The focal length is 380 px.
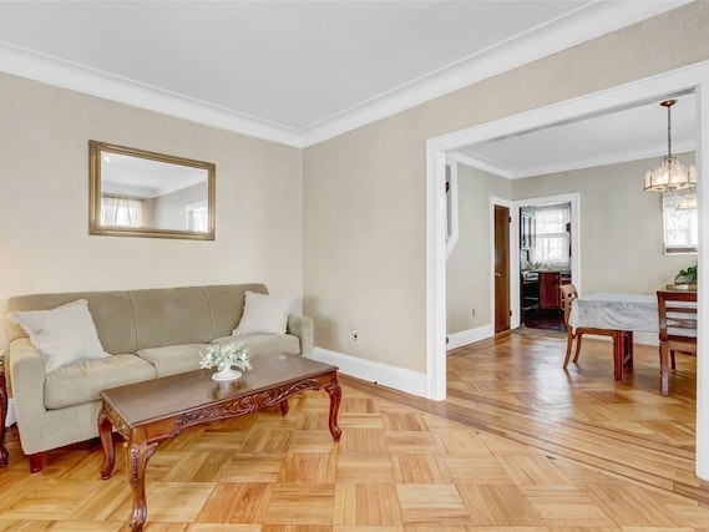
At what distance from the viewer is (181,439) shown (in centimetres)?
249

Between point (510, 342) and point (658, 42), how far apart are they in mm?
4037

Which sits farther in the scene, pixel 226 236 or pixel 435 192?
pixel 226 236

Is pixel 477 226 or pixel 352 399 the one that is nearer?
pixel 352 399

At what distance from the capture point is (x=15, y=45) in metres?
2.58

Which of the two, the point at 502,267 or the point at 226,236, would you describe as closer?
the point at 226,236

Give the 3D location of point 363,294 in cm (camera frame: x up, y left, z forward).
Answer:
(-29, -8, 383)

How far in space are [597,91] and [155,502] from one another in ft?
10.9

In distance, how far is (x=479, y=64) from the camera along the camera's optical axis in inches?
112

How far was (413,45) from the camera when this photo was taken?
2.67m

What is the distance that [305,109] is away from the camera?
3.73m

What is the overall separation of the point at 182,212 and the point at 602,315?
163 inches

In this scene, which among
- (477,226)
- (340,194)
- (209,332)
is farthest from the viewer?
(477,226)

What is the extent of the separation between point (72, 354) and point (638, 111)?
17.0ft

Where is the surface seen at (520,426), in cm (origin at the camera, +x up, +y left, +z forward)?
(-111, -115, 267)

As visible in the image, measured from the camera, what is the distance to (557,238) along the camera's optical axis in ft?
26.1

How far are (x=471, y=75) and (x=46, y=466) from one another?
377cm

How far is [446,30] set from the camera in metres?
2.51

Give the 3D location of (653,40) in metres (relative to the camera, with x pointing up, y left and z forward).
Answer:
(1.25, -1.65, 2.14)

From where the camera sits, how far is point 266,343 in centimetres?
315

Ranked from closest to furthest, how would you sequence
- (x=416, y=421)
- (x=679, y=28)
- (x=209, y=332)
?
(x=679, y=28) < (x=416, y=421) < (x=209, y=332)

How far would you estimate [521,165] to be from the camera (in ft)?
19.2

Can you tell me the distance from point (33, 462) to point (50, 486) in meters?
0.24
